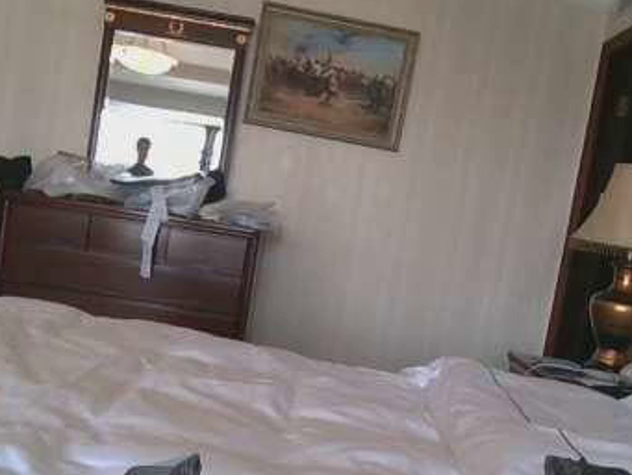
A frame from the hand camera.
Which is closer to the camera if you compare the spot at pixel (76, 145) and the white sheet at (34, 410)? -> white sheet at (34, 410)
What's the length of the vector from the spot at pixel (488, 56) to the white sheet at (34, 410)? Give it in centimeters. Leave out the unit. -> 333.2
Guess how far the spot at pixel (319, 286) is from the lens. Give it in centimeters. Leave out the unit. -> 385.4
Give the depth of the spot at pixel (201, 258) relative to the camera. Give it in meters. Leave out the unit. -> 3.341
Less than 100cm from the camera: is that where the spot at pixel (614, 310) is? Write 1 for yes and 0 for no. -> 0
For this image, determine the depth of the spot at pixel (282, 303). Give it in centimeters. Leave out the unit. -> 384.9
